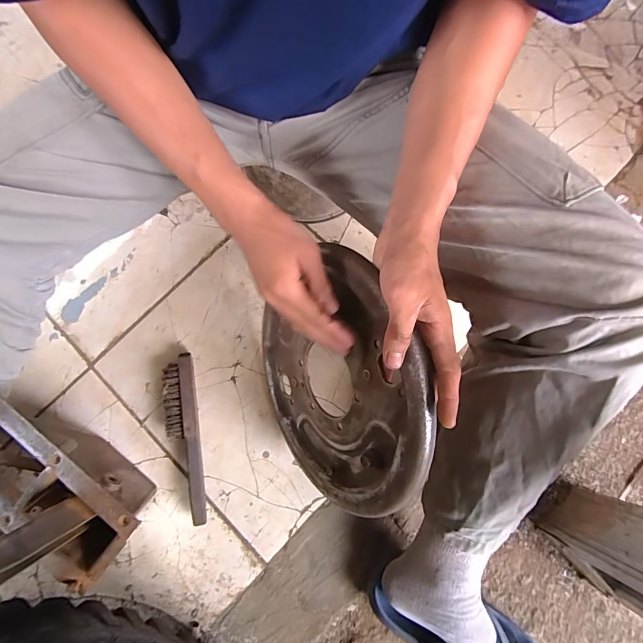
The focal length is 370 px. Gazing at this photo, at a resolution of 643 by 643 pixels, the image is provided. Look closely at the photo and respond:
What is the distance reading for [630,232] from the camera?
0.955 ft

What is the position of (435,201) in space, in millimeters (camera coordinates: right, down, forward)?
(92, -97, 301)

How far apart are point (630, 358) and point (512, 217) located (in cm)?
15.0

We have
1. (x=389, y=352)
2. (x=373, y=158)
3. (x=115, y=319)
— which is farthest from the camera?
(x=115, y=319)

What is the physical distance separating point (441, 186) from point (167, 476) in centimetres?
53.1

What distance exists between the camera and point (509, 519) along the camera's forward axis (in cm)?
38.6

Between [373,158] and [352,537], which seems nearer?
[373,158]

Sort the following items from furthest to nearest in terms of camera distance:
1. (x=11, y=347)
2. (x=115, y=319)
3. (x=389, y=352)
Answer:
(x=115, y=319) > (x=11, y=347) > (x=389, y=352)

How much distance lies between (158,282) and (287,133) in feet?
1.131

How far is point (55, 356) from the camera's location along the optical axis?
589 mm

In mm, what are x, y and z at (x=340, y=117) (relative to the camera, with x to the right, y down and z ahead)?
(20, -211, 384)

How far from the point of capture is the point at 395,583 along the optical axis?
45.4cm

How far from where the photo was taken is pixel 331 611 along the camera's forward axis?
50.7 centimetres

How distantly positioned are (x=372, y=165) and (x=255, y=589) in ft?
1.879

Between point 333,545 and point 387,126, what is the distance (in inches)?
21.30

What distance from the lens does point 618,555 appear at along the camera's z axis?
15.01 inches

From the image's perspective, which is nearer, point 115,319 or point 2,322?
point 2,322

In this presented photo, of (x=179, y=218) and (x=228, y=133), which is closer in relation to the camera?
(x=228, y=133)

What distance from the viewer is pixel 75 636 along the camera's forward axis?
0.337 m

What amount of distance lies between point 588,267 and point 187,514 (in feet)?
1.873

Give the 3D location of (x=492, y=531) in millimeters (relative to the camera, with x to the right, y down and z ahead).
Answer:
(183, 226, 391)

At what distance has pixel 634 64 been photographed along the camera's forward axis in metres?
0.701

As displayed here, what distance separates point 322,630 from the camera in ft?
1.657
